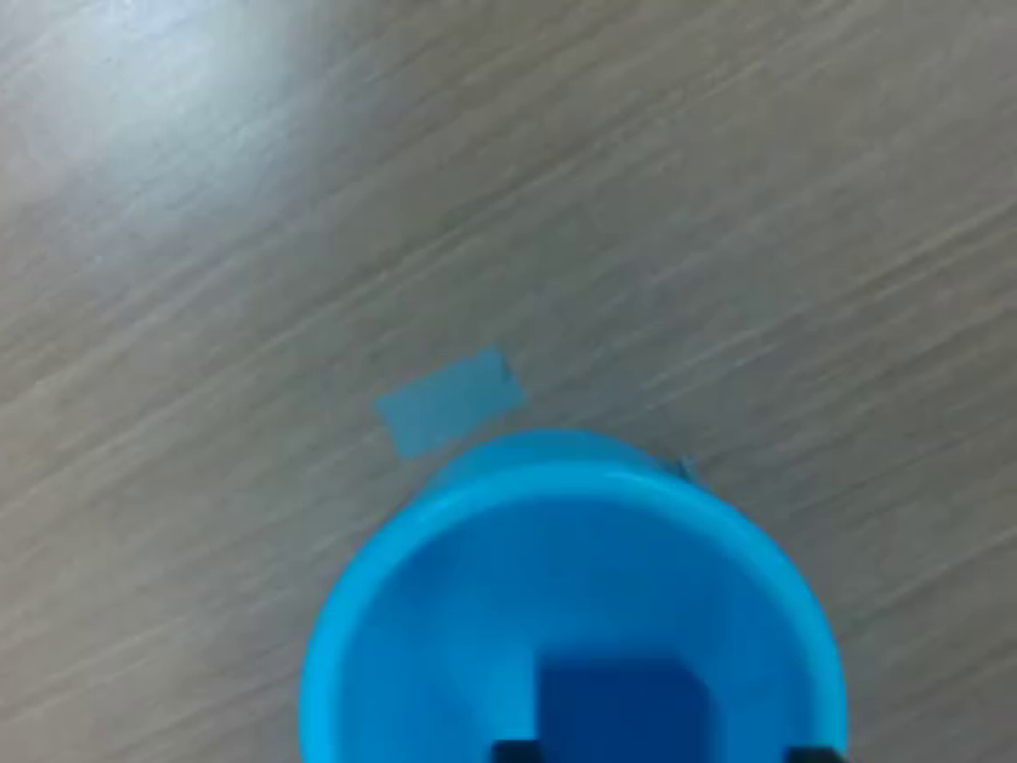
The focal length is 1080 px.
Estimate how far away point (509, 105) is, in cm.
24.8
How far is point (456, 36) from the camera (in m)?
0.245
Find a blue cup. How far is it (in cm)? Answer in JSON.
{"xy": [564, 596], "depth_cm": 26.5}
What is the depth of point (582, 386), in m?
0.260
